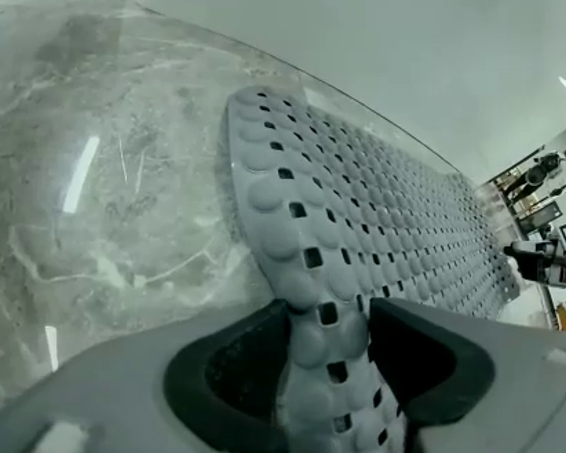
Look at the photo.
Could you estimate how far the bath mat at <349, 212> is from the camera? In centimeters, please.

13.8 centimeters

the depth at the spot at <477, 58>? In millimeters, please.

205 millimeters

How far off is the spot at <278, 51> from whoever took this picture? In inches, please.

9.5 inches

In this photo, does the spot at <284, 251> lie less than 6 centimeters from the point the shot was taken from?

no

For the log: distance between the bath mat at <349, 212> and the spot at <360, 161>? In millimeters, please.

65 millimeters

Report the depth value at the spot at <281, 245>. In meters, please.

0.110 meters

